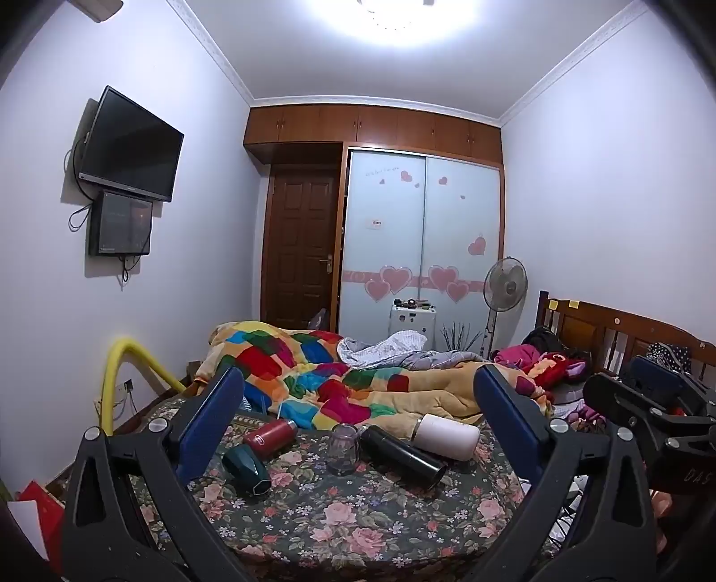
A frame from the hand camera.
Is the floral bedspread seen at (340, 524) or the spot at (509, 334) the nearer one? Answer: floral bedspread seen at (340, 524)
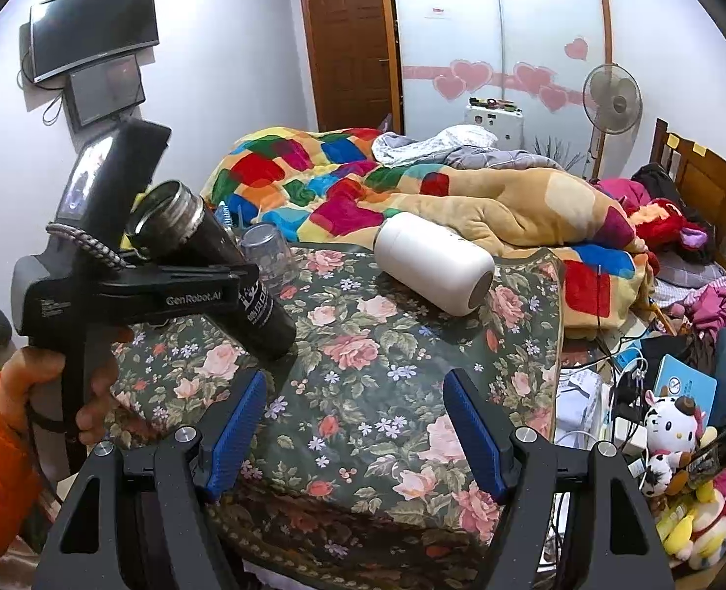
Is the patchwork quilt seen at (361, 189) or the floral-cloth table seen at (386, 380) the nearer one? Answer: floral-cloth table
